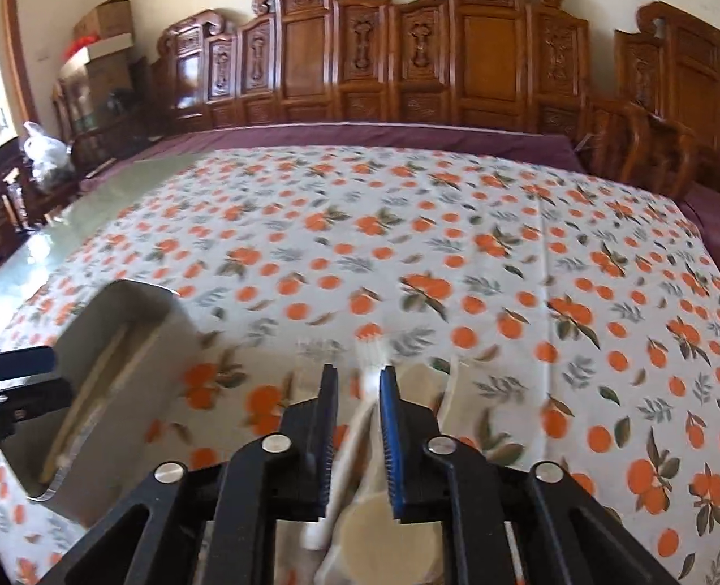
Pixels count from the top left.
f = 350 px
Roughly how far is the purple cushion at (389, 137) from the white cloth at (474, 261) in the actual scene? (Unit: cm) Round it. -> 79 centimetres
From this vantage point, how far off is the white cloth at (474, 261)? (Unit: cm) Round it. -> 33 centimetres
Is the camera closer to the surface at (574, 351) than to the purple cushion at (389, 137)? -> Yes
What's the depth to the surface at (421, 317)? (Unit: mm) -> 284 millimetres
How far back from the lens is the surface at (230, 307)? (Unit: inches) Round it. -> 12 inches
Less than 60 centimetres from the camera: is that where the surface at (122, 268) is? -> Yes
